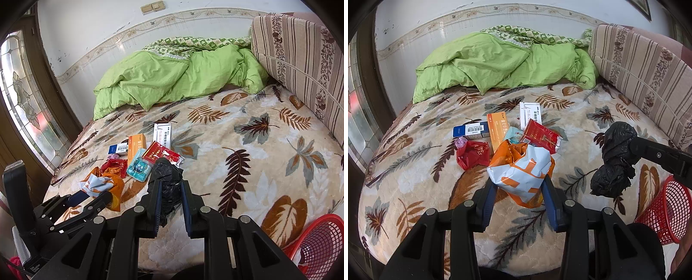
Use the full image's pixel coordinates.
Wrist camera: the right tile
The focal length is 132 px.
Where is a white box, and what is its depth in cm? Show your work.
Position in the image: (531, 114)
Opposite edges: (519, 116), (541, 115)
Span in pixels = sqrt((541 - 519)^2 + (116 - 115)^2) = 22 px
Actual span ≈ 5.2 cm
Depth = focal length * actual span / span in pixels = 132 * 5.2 / 22 = 31.2 cm
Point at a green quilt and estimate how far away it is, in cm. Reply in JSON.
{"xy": [498, 65], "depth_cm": 53.4}
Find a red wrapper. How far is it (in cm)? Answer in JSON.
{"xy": [472, 154], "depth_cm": 25.0}
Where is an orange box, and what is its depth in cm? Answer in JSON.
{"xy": [497, 129], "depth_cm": 29.1}
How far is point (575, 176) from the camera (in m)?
0.232
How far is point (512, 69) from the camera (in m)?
0.569
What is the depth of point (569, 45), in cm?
60.7
